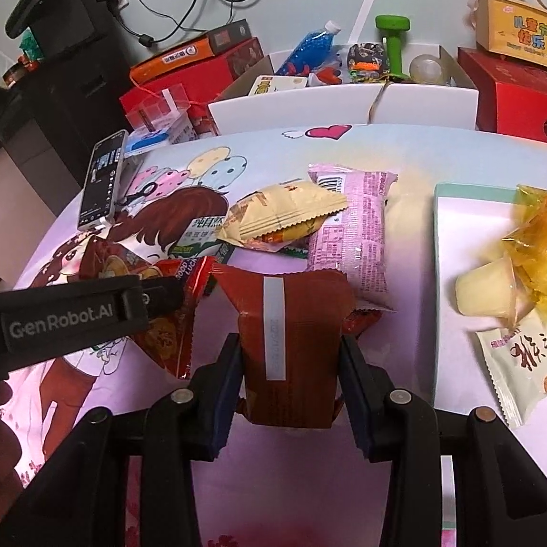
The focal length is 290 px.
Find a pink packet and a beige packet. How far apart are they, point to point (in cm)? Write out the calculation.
Pink packet: at (352, 233), depth ≈ 17.0 cm
Beige packet: at (283, 212), depth ≈ 16.0 cm
Offset across the image ≈ 4.2 cm
Depth offset = 17.0 − 16.0 = 1.0 cm
Distance = √(offset across the image² + depth offset²) = √(4.2² + 1.0²) = 4.3 cm
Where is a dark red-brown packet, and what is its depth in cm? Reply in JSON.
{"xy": [292, 333], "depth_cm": 10.3}
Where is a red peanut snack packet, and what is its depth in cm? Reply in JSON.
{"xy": [168, 309], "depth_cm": 13.8}
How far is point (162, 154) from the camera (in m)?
0.417
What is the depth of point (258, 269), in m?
0.229
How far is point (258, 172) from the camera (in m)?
0.309
